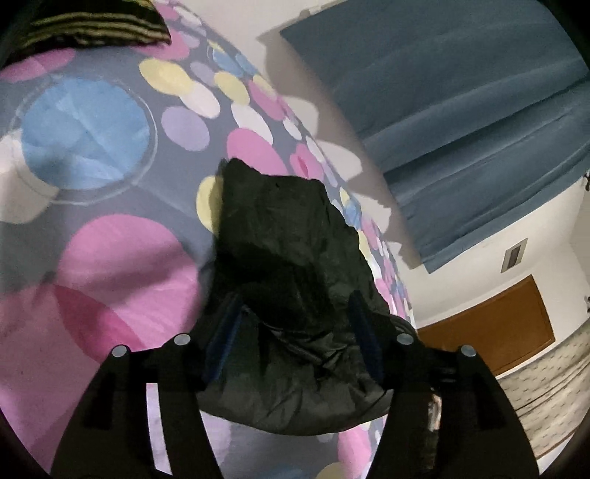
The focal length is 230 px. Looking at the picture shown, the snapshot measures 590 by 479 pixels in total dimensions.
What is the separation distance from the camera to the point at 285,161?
0.45 m

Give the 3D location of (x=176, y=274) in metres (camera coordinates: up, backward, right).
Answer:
(-0.028, -0.164, -0.095)

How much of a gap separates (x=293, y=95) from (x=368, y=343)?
0.81 meters

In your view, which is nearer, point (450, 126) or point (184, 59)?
point (184, 59)

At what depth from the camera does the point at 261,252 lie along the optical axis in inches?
8.70

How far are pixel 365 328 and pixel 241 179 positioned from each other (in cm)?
23.0

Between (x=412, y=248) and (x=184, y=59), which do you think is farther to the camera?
(x=412, y=248)

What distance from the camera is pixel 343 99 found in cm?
60.9

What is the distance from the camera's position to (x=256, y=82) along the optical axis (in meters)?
0.50

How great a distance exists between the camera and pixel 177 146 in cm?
21.7

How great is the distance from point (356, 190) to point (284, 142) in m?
0.58

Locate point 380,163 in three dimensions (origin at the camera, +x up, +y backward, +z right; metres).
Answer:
(0.298, -0.811, 0.337)

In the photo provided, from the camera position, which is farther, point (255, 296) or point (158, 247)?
point (255, 296)

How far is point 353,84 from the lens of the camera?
1.870 ft

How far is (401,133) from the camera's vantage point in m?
0.68

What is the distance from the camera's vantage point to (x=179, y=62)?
0.26 meters
